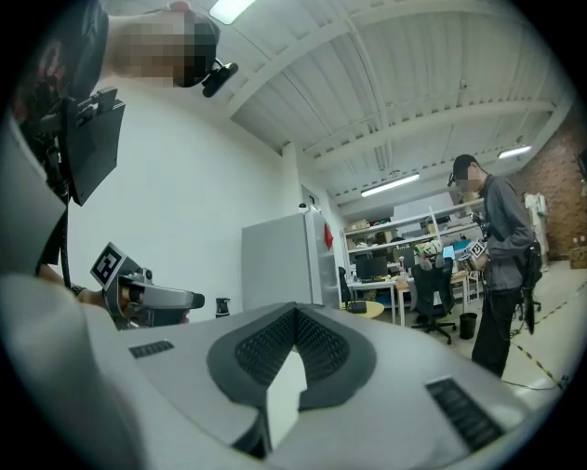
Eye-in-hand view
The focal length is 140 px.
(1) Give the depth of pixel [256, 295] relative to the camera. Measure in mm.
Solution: 845
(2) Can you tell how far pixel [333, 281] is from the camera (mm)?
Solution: 933
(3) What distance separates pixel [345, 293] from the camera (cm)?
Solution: 213.4
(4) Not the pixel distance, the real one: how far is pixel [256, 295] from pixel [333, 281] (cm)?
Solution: 52.9
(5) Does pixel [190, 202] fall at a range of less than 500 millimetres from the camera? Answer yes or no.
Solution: No.
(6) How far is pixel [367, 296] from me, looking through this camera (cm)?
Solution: 258.4
